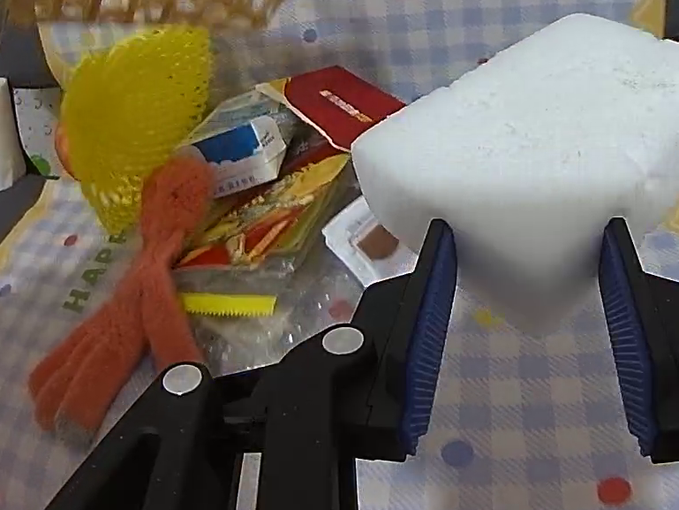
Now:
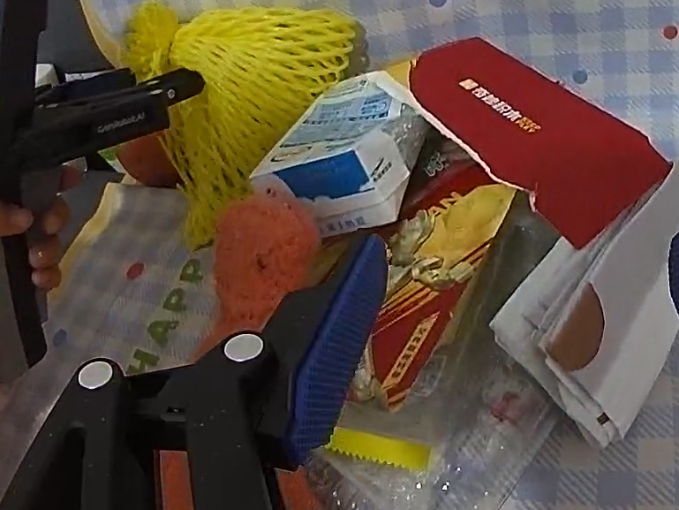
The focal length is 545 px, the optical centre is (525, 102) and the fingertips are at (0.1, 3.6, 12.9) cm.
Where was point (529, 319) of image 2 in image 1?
[349, 229]
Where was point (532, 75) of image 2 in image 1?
[375, 91]
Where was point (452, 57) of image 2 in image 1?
[316, 79]
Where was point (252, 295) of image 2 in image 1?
[166, 227]
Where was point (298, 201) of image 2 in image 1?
[204, 159]
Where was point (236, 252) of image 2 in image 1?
[157, 196]
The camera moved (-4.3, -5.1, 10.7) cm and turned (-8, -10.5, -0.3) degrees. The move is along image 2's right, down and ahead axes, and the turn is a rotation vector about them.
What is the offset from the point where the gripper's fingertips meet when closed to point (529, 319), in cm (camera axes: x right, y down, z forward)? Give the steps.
Same point in image 1: (349, 229)
Lens distortion: small
With the camera's turn undone = (349, 229) rotated by (8, 10.5, 0.3) degrees = (457, 147)
Disparity in y = 147 − 319 = -172 px
Pixels from centre = 147 − 102 = 45 px
Depth = (focal length × move down − pixels from centre × move ahead) / disparity = (545 × (-5.1) − 45 × 10.7) / (-172) = (-2779.5 − 481.5) / (-172) = -3261 / (-172) = 19.0 cm
Right of the camera ≈ 0.2 cm
Down from the camera ≈ 8.0 cm
From the fingertips = (right, down, depth) − fingertips = (0.2, 8.0, 19.0) − (0.1, 3.6, 12.9) = (0.1, 4.4, 6.1) cm
Between the fingers? no
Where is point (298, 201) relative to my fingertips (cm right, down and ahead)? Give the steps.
Same point in image 1: (204, 159)
Lens distortion: significant, but it mostly cancels in the depth
With the camera's turn undone = (204, 159) rotated by (8, 10.5, 0.3) degrees = (328, 80)
Disparity in y = 80 − 201 = -121 px
Pixels from centre = 80 − 102 = -22 px
Depth = (focal length × move down − pixels from centre × move ahead) / disparity = (545 × (-5.1) − (-22) × 10.7) / (-121) = (-2779.5 − (-235.4)) / (-121) = -2544.1 / (-121) = 21.0 cm
Right of the camera ≈ -9.4 cm
Down from the camera ≈ 4.1 cm
From the fingertips = (right, down, depth) − fingertips = (-9.4, 4.1, 21.0) − (0.1, 3.6, 12.9) = (-9.5, 0.5, 8.1) cm
Between the fingers? no
